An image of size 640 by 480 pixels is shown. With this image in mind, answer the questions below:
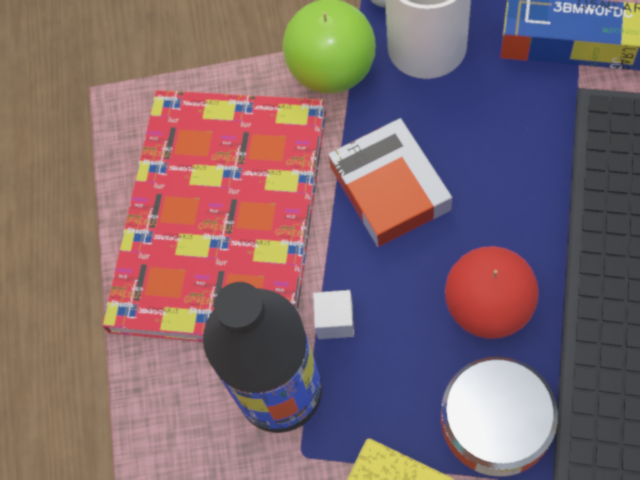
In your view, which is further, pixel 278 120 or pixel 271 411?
pixel 278 120

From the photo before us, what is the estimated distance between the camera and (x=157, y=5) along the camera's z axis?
2.115m

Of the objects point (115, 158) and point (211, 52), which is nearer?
point (115, 158)

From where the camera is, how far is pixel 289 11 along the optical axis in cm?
207.6

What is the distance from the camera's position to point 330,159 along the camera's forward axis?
823 millimetres

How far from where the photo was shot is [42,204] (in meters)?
1.933

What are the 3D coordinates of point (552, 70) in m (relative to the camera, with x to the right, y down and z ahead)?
(0.210, -0.153, 0.865)

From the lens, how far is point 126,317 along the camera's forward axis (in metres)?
0.783

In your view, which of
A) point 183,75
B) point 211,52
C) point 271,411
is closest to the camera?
point 271,411

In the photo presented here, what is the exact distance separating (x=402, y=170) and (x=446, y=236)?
67 mm

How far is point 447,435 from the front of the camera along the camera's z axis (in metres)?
0.710

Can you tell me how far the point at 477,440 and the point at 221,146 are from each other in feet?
1.104

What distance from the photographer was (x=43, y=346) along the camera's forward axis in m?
1.806

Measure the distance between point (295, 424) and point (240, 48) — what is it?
56.21 inches

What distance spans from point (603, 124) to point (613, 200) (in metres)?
0.073

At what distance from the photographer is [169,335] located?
31.11 inches

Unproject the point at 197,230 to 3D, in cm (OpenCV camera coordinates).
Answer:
(-10.4, -0.8, 81.0)
